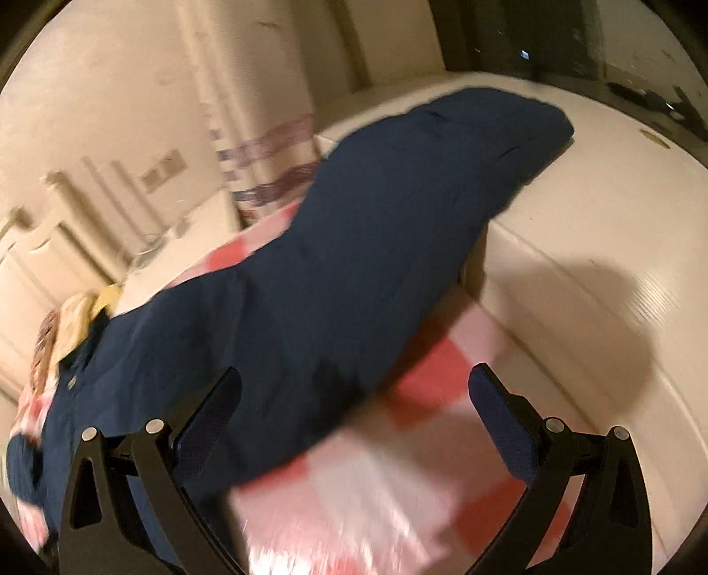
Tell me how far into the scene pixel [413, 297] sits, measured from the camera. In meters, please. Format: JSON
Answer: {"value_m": 0.138}
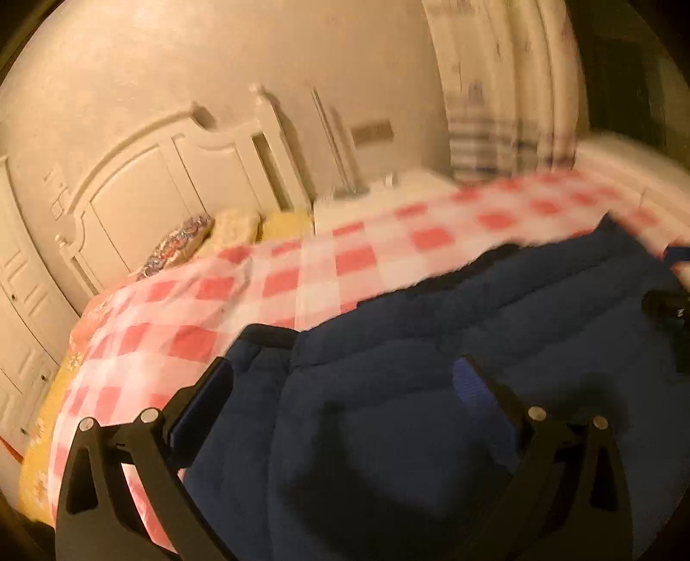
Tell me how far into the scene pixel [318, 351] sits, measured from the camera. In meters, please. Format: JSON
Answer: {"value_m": 0.214}
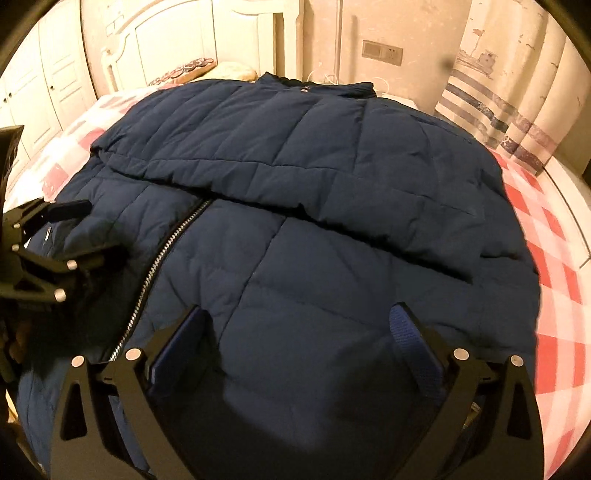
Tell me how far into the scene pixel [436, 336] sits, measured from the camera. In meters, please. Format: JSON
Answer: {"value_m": 0.076}
